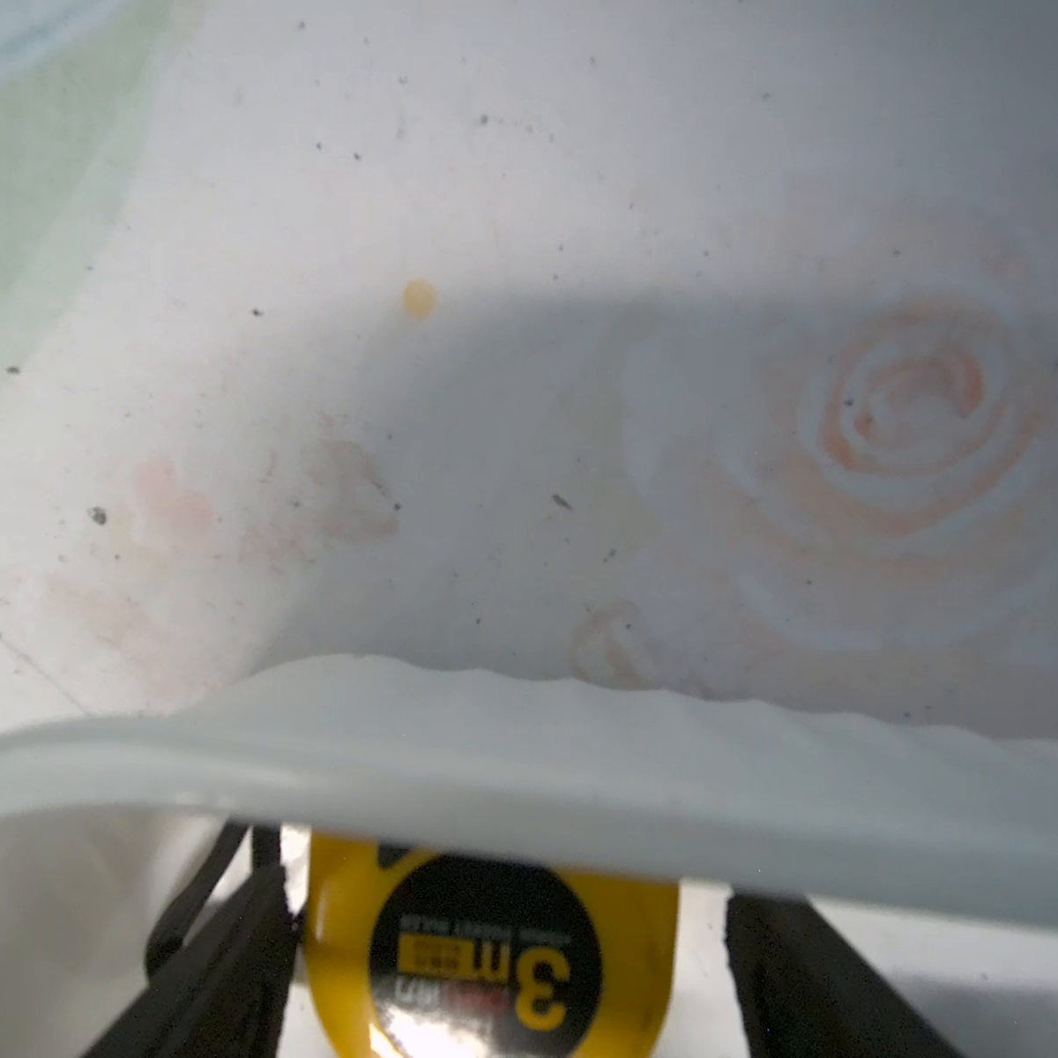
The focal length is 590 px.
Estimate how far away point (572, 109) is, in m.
0.100
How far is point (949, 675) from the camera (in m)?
0.105
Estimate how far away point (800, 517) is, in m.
0.105
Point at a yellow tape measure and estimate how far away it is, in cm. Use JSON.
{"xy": [465, 957], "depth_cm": 8.8}
